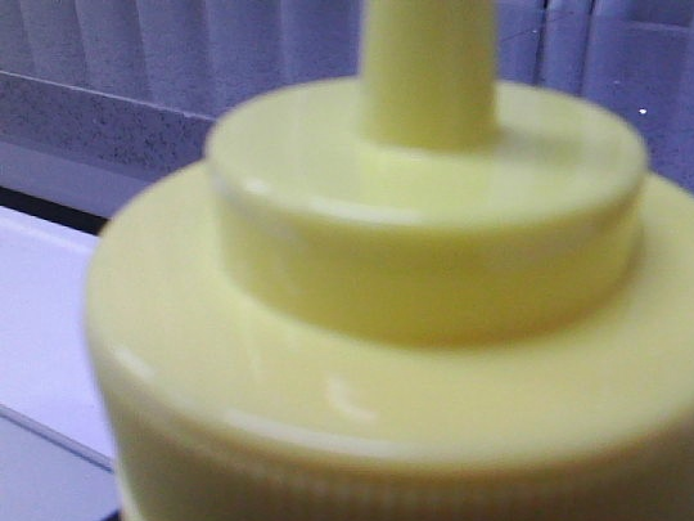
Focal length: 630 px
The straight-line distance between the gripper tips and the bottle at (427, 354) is 0.064m.
